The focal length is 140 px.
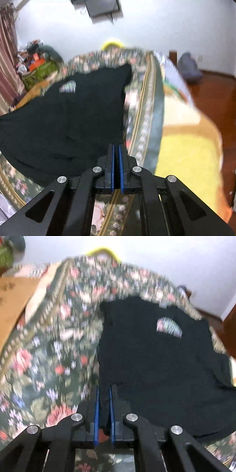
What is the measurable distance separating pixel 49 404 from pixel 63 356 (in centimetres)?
11.8

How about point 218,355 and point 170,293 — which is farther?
point 170,293

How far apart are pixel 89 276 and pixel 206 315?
209.3 centimetres

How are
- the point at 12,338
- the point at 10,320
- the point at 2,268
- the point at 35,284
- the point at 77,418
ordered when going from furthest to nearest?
the point at 2,268 → the point at 35,284 → the point at 10,320 → the point at 12,338 → the point at 77,418

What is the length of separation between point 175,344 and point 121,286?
413 mm

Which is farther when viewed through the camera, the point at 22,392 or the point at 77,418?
the point at 22,392

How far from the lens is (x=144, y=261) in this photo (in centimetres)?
132.2

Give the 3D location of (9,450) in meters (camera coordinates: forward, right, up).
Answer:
(0.042, -0.051, -0.048)

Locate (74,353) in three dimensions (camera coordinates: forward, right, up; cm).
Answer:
(30.8, -9.7, 0.1)

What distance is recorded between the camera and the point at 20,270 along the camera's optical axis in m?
0.65

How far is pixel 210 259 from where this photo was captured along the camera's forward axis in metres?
1.24

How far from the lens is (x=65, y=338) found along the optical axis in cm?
34.3

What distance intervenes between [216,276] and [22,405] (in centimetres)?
230.0

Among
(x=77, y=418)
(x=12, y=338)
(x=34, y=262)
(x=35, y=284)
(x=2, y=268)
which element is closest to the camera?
(x=77, y=418)

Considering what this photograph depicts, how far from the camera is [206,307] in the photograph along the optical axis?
1.89 metres

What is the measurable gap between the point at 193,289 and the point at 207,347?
5.530ft

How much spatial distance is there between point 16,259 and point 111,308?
5.082ft

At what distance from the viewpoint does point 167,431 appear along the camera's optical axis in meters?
0.07

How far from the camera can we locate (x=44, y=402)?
242 millimetres

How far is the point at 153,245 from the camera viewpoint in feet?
3.83

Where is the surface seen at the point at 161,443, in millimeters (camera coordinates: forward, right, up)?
(66, 25, -49)

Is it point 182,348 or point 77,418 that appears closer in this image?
point 77,418

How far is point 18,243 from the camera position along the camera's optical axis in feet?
2.73
